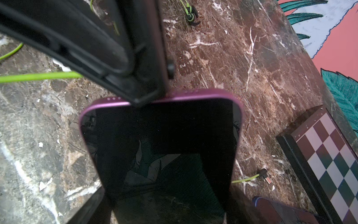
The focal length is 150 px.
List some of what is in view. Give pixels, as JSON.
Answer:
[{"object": "purple-edged phone", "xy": [163, 137]}]

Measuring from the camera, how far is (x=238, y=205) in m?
0.079

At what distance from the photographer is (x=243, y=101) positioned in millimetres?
291

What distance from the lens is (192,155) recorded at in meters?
0.070

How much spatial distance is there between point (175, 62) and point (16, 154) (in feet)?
0.755

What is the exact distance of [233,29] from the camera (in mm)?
339

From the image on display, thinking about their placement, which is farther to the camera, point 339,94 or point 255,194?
point 339,94

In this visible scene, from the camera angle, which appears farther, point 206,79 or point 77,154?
point 206,79

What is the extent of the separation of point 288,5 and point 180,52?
43.3cm

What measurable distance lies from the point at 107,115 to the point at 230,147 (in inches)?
2.14

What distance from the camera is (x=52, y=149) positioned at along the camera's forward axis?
0.156m

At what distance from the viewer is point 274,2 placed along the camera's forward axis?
1.464 feet

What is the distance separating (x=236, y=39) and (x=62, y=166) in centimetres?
37.0

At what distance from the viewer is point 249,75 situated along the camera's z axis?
318 millimetres

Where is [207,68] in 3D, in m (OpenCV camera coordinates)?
(0.052, -0.075, 0.278)

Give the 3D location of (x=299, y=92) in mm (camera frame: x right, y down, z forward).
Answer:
(278, -44, 371)

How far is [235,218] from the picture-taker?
0.082m

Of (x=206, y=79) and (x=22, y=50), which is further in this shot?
(x=206, y=79)
